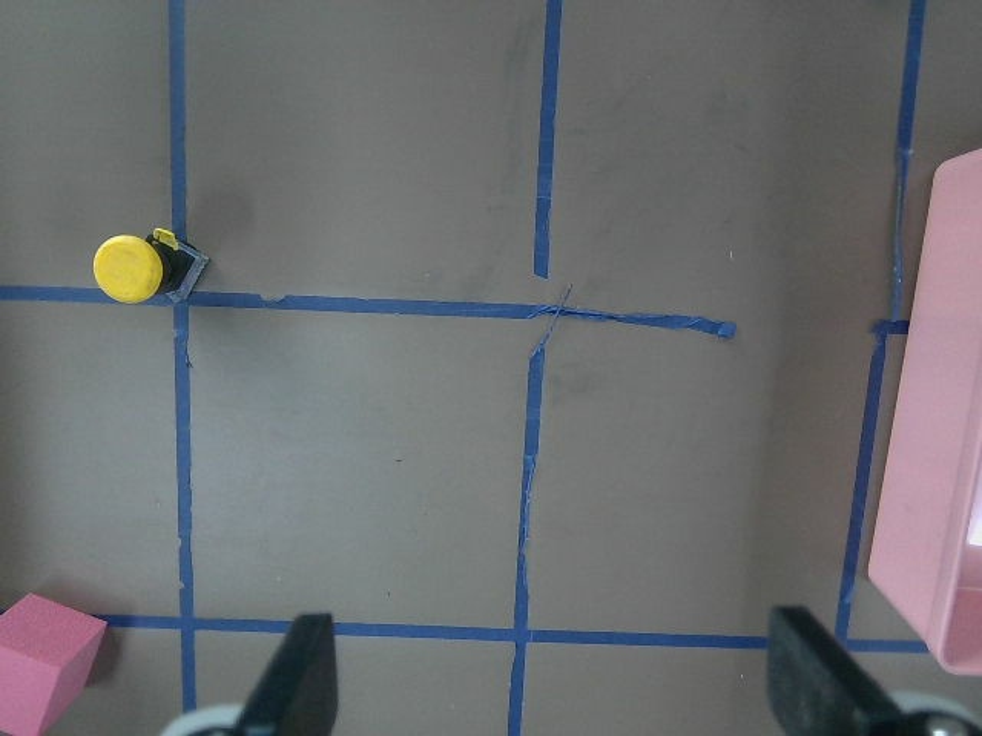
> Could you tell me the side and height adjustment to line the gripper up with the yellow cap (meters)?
0.220 metres left; 0.090 metres up.
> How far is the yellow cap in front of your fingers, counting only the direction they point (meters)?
0.248 metres.
